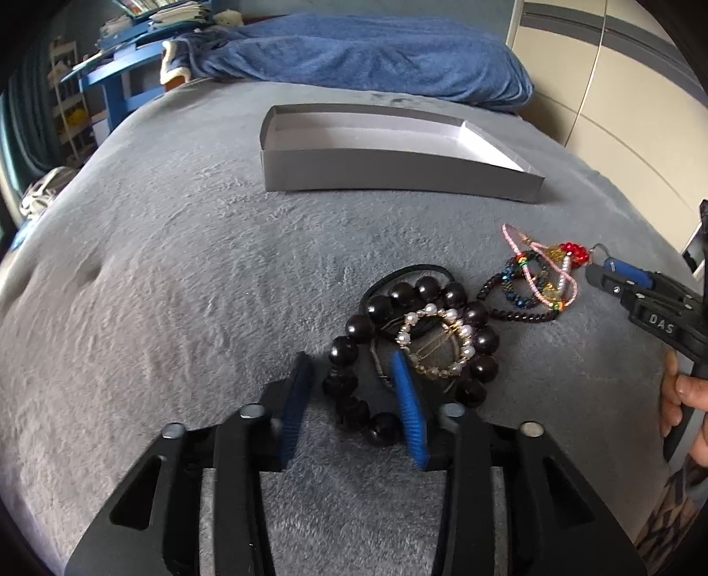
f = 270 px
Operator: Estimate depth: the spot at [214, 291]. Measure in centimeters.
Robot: 14cm
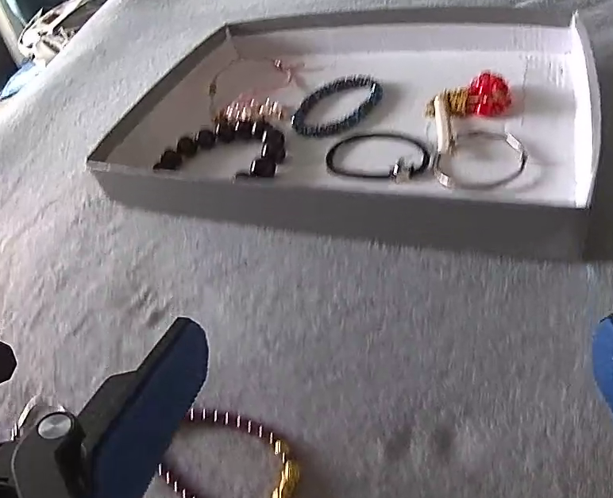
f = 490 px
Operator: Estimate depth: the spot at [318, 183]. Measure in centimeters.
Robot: 27cm
